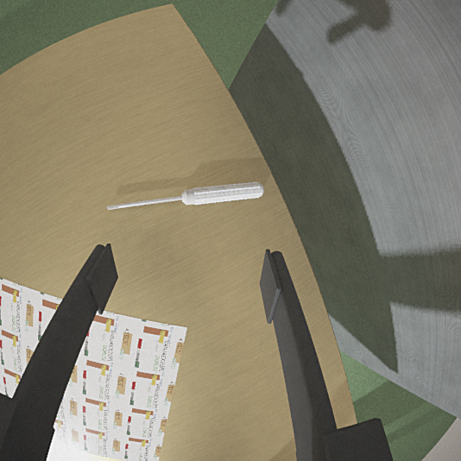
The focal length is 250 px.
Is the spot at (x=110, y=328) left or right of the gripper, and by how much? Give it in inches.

3.2 inches to the left

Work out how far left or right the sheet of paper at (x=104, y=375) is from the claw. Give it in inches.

3.7 inches to the left

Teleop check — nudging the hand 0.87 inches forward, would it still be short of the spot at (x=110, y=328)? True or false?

True

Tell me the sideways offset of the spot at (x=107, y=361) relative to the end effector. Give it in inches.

3.5 inches to the left

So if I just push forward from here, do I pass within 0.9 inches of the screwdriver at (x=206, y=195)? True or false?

True

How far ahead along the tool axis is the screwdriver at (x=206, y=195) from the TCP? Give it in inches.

4.1 inches

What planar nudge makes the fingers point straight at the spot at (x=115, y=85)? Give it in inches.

3.4 inches to the left, 3.6 inches up

